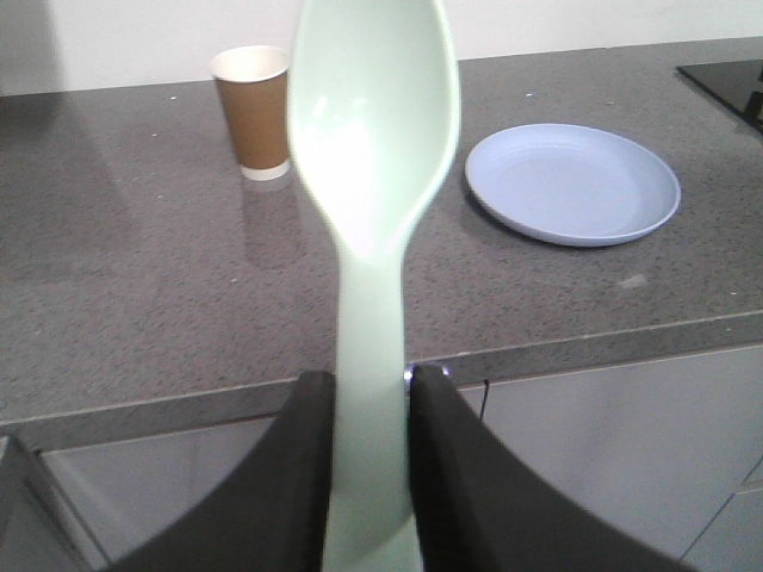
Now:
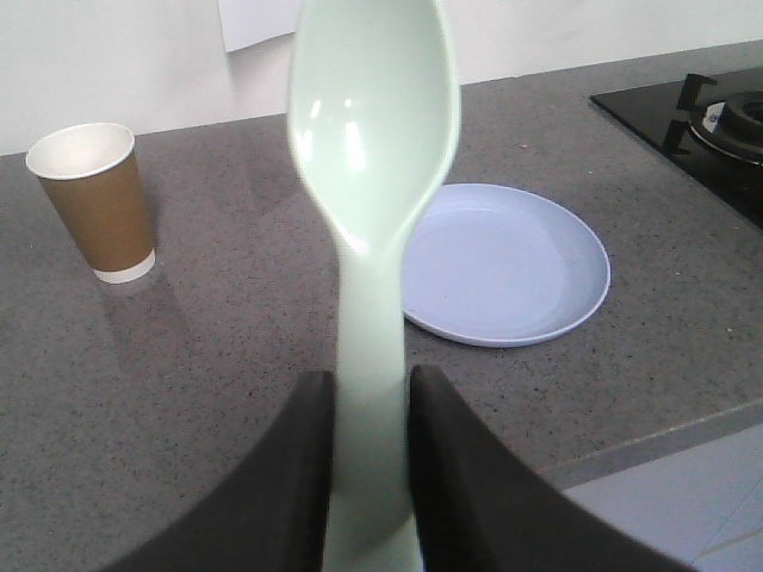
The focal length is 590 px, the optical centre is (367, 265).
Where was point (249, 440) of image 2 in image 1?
hidden
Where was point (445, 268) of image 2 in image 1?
[531, 189]
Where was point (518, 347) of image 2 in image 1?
[590, 250]
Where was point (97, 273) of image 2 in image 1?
[242, 169]
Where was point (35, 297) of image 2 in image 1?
[195, 184]
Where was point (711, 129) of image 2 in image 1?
out of view
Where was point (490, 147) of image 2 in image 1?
[578, 102]
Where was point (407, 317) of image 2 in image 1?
[496, 220]
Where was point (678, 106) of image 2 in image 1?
[760, 80]
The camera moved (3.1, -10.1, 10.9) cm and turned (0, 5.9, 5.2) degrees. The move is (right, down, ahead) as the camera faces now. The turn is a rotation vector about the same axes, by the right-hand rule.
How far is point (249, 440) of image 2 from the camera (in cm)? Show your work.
Same point in image 1: hidden, so can't triangulate
Depth by eye ≈ 43.5 cm
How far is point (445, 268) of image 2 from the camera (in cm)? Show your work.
Same point in image 1: (531, 189)
Lens distortion: small
Without the rotation = (531, 189) rotated by (0, -5.9, -5.2) degrees = (460, 179)
Shift in y = 179 - 268 = -89 px
Pixels from centre = 179 - 265 = -86 px
Depth = (focal length * move down - pixels from centre * move ahead) / shift = (590 * (-10.1) - (-86) * 10.9) / (-89) = (-5959 - (-937.4)) / (-89) = -5021.6 / (-89) = 56.4 cm
